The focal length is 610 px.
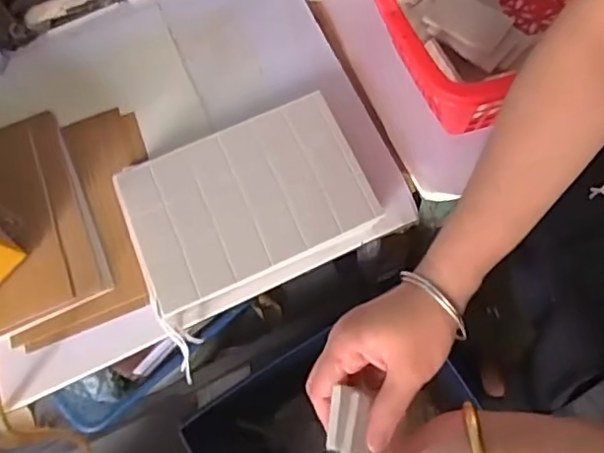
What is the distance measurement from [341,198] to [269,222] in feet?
0.255

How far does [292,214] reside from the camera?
0.630 meters

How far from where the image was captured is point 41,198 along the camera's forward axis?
0.699 metres

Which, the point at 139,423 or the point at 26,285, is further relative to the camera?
the point at 139,423

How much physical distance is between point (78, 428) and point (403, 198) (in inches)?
28.79

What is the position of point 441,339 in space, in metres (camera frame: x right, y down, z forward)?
(0.092, 0.072, 0.387)

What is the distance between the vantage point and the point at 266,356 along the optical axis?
4.150 feet

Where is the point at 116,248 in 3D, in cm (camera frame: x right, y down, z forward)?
(-19.6, 2.2, 68.4)

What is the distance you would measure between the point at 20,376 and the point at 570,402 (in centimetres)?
53.0

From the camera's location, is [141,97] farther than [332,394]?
Yes

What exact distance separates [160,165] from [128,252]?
10.3 cm

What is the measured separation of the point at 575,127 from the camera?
377 millimetres

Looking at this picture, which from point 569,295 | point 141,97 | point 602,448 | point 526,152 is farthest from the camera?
point 141,97

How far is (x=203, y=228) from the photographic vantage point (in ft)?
2.060

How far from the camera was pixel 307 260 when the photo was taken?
647mm

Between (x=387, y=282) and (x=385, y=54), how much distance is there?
0.682 metres

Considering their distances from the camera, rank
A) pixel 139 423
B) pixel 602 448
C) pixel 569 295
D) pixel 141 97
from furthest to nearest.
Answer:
pixel 139 423 → pixel 141 97 → pixel 569 295 → pixel 602 448

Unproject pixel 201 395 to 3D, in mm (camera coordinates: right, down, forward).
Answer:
(-193, 334, 1260)

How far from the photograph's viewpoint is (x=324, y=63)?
2.363ft

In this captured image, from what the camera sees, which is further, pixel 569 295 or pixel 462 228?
pixel 569 295

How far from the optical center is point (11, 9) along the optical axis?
0.720 metres

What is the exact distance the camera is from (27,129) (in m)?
0.721

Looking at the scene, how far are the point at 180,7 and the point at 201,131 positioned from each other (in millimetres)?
174
